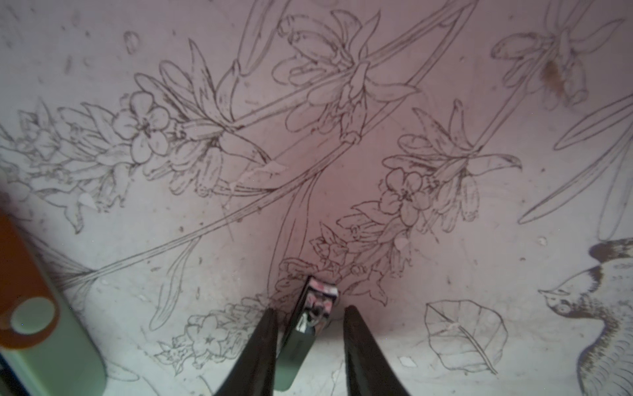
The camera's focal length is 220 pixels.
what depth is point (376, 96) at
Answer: 8.2 cm
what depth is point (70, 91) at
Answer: 7.9 cm
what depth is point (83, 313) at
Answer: 9.5 cm
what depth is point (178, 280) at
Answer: 9.3 cm
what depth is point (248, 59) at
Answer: 7.9 cm
